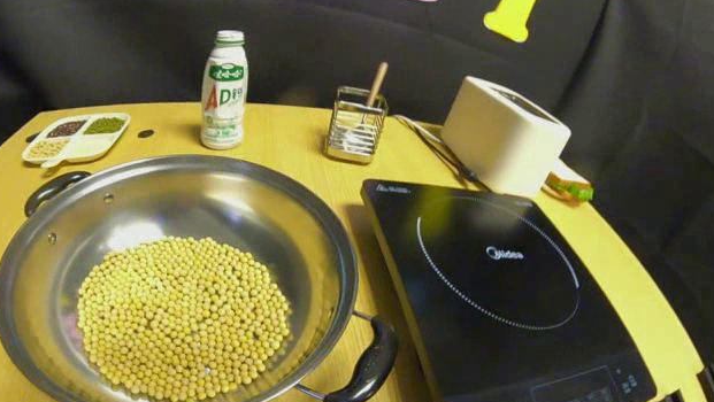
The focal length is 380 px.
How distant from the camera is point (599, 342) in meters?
0.294

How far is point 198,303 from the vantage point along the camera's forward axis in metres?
0.270

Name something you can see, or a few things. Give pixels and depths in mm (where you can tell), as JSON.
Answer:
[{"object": "stick", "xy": [378, 79], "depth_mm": 592}, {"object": "small divided dish", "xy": [76, 138], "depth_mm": 452}, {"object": "white bottle", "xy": [224, 89], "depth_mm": 472}, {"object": "white toaster", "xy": [503, 133], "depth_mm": 558}, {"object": "wide steel pot", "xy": [39, 252], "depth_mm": 221}, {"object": "cable", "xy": [432, 146]}]

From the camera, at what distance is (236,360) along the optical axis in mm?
235

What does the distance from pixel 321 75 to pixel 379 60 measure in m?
0.142

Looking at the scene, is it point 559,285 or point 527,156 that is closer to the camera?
point 559,285

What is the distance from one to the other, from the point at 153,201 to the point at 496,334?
35.0 centimetres

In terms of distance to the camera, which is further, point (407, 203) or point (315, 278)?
point (407, 203)

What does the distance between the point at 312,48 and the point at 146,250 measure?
63.5 centimetres

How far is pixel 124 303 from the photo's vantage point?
0.814ft

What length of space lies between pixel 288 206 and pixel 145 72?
594 millimetres

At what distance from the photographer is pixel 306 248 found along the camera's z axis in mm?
318

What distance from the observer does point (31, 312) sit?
0.181m

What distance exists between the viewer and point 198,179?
0.343m

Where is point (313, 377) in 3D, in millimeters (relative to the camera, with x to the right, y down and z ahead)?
(-32, 156, 255)

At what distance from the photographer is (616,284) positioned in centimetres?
47.6

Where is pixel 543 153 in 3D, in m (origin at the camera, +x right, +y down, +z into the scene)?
(0.300, -0.100, 0.540)

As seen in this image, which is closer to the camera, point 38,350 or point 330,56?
point 38,350
